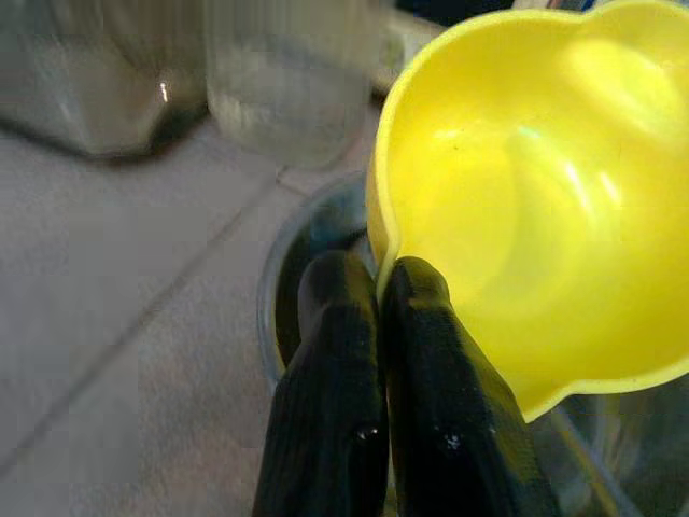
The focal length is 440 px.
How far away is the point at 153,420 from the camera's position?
0.143 meters

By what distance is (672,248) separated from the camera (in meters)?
0.141

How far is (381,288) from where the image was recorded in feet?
0.299

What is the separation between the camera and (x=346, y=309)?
70mm

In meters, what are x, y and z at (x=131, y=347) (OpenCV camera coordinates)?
(-0.079, 0.033, 0.158)

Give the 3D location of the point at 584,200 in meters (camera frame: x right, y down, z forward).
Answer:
(0.088, -0.021, 0.160)

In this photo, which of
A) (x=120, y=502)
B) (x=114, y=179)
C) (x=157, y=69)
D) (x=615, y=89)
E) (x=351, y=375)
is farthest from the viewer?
(x=114, y=179)

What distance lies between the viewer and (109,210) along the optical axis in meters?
0.197

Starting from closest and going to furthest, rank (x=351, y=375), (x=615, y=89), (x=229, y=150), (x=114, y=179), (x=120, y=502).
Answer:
1. (x=351, y=375)
2. (x=120, y=502)
3. (x=615, y=89)
4. (x=114, y=179)
5. (x=229, y=150)

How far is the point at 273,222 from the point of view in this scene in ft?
0.682

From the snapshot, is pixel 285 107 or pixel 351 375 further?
pixel 285 107

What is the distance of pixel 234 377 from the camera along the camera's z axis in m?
0.156

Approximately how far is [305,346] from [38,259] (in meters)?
0.162

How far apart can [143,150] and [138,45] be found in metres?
0.048

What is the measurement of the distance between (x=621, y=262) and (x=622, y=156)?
3.8 centimetres

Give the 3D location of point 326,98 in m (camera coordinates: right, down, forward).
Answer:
(-0.011, -0.086, 0.234)

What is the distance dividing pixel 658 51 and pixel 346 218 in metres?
0.119

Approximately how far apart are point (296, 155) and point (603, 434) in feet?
0.613

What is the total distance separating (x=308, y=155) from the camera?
23.5 centimetres

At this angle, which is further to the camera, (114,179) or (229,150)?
(229,150)

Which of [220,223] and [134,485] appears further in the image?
[220,223]

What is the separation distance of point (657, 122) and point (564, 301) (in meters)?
0.068

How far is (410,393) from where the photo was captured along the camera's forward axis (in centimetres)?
6.2
